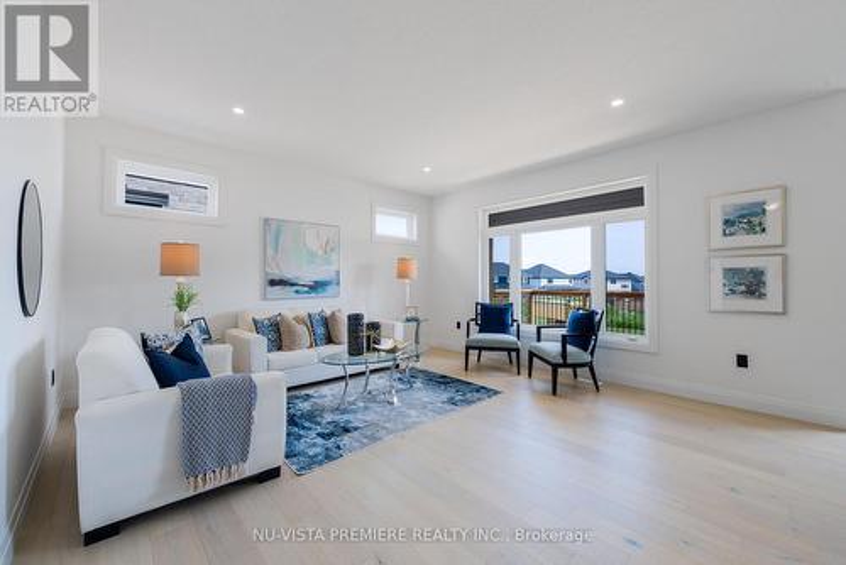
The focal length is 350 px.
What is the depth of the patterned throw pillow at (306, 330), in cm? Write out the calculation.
Edges: (298, 313), (313, 347)
Physical size ≈ 41.7 cm
Size in pixels = √((313 - 298)² + (347 - 313)²) = 37 px
Distance from the camera = focal length · physical size / size in pixels = 350 · 41.7 / 37 = 394.5 cm
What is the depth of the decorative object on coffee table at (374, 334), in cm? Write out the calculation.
Edges: (372, 320), (373, 351)
Physical size ≈ 29.0 cm
Size in pixels = √((373 - 372)² + (351 - 320)²) = 31 px
Distance from the camera = focal length · physical size / size in pixels = 350 · 29.0 / 31 = 327.4 cm
